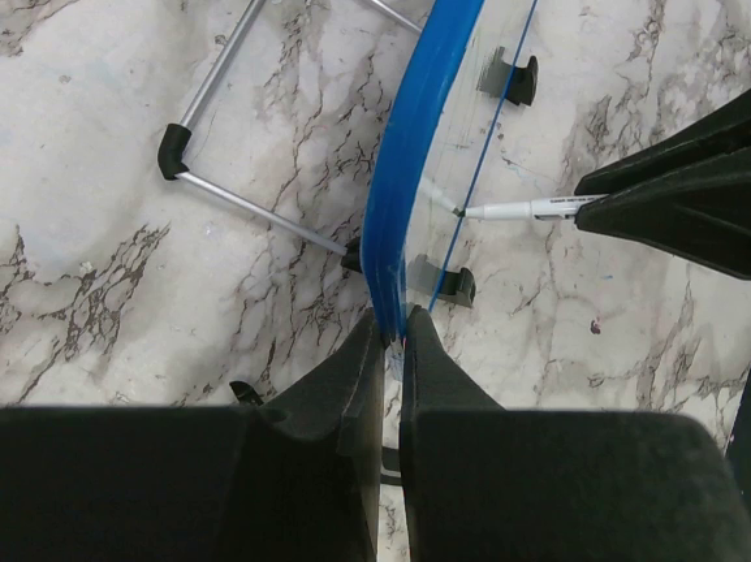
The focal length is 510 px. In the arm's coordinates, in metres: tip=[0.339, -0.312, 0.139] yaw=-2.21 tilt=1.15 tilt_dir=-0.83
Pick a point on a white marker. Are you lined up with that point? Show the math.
White marker: at (544, 210)
Going straight down, the gripper lands at: (317, 346)
Error right in the image ~ 0.079 m
Error up in the image ~ 0.054 m
Image right, in the arm's axes = (cos(yaw), sin(yaw)) = (cos(-2.21), sin(-2.21)) = (-0.597, -0.803)
Image up, in the arm's axes = (-sin(yaw), cos(yaw)) = (0.803, -0.597)
Move = error right * image right + error up * image up = 0.079 * (-0.597, -0.803) + 0.054 * (0.803, -0.597) = (-0.004, -0.096) m
Target = tip + move = (0.339, -0.312) + (-0.004, -0.096) = (0.335, -0.408) m
Length of the move = sqrt((-0.004)**2 + (-0.096)**2) = 0.096 m
Lined up (within 0.02 m)? 0.096 >= 0.02, so no
